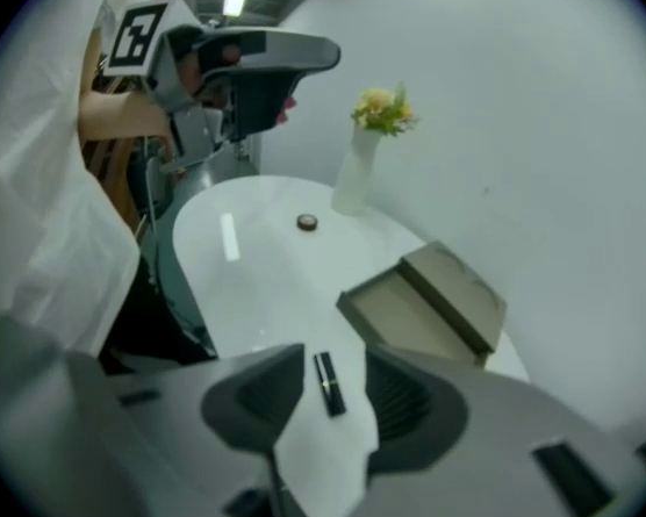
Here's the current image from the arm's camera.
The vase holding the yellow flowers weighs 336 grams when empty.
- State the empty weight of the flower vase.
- 336 grams
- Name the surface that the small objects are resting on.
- A glossy white tabletop
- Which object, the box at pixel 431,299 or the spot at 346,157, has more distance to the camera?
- The spot at 346,157.
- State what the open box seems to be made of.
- It seems to be made of cardboard.
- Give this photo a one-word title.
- Tabletop
